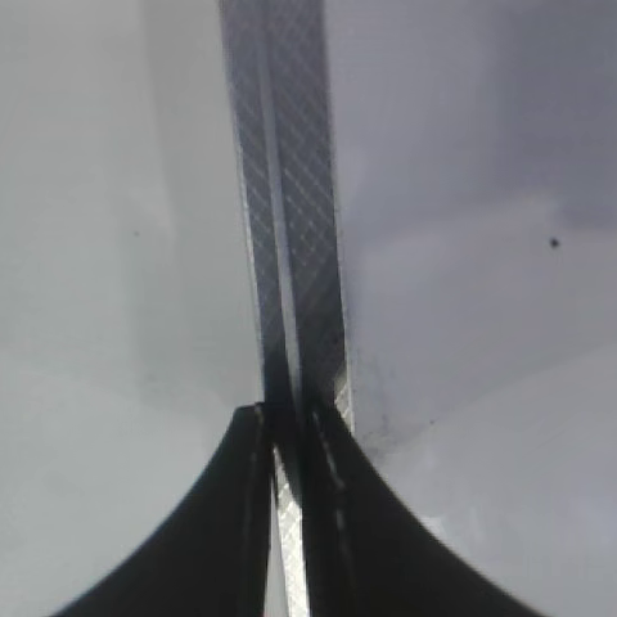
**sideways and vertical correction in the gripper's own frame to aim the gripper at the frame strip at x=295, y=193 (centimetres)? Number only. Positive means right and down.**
(0.1, -5.0)

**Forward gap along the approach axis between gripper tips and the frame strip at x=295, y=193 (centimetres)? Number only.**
1.8

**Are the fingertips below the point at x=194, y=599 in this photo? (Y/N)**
N.

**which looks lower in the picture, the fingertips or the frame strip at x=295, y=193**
The fingertips.

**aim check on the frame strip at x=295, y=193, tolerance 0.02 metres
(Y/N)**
N.

